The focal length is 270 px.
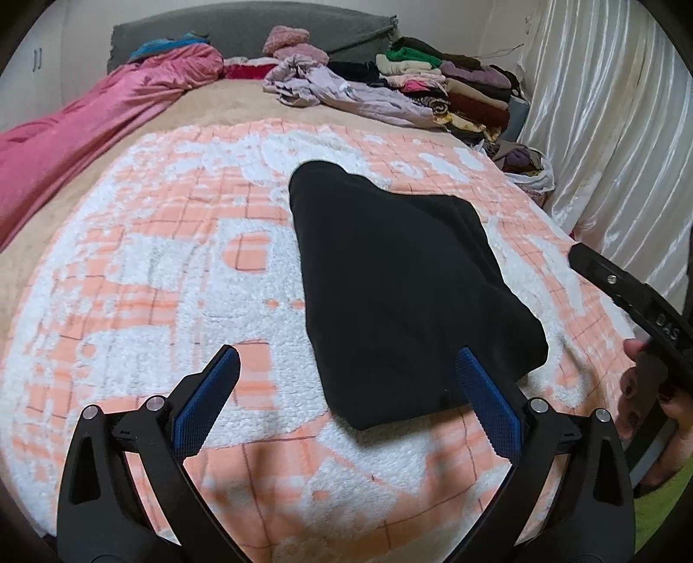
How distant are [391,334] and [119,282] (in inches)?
9.93

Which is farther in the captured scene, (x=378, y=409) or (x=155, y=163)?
(x=155, y=163)

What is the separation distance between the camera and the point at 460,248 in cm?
22.9

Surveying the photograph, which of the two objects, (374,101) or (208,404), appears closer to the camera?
(208,404)

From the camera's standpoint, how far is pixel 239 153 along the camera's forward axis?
40.1 cm

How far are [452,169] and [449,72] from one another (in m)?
1.41

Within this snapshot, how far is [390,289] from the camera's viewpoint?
6.86 inches

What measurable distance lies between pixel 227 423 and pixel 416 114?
0.92 meters

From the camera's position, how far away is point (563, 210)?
1.11m

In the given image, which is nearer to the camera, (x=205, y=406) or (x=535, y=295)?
(x=205, y=406)

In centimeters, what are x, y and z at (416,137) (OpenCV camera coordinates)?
(19.3, -38.1, 64.4)

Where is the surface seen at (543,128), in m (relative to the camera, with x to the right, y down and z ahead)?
(1.371, -1.026, 1.257)

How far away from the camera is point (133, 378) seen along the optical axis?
141 mm

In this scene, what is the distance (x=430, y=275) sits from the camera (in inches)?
7.38

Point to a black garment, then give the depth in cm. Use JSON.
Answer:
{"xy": [403, 286], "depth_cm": 17.8}

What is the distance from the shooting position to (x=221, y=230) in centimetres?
26.3

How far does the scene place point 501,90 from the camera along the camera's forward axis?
1.32 m

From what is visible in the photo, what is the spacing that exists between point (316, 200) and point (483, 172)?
555 mm
